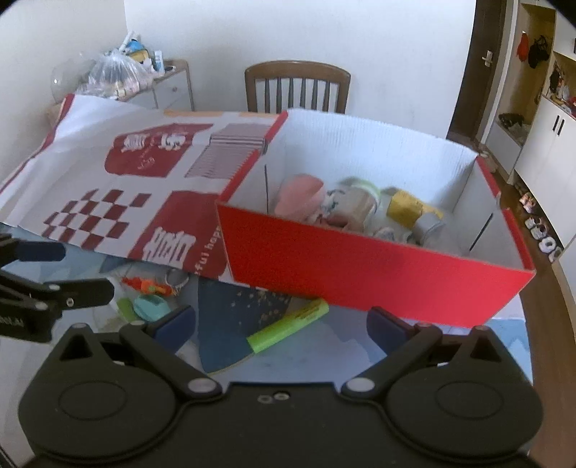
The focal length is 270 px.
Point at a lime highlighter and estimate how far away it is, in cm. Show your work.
Location: (295, 320)
Edge pixels: (250, 346), (327, 302)
Size in the image = sqrt((327 - 250)^2 + (346 - 302)^2) = 89 px
Real size ≈ 8.2 cm
Depth = focal length * real size / size in the image = 270 * 8.2 / 89 = 24.9 cm
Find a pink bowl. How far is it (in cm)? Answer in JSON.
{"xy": [301, 195], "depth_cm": 32.8}
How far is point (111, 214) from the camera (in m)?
0.353
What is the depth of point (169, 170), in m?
0.421
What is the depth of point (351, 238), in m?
0.180
